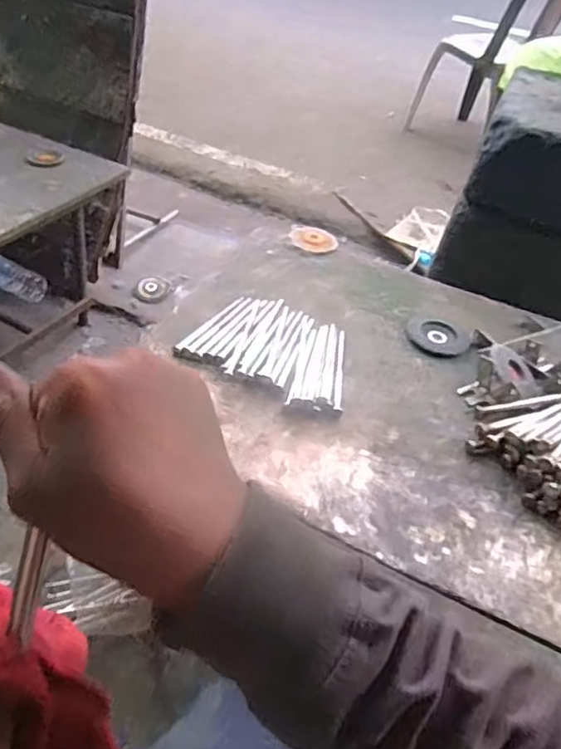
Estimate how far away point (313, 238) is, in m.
1.160
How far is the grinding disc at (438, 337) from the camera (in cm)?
97.7
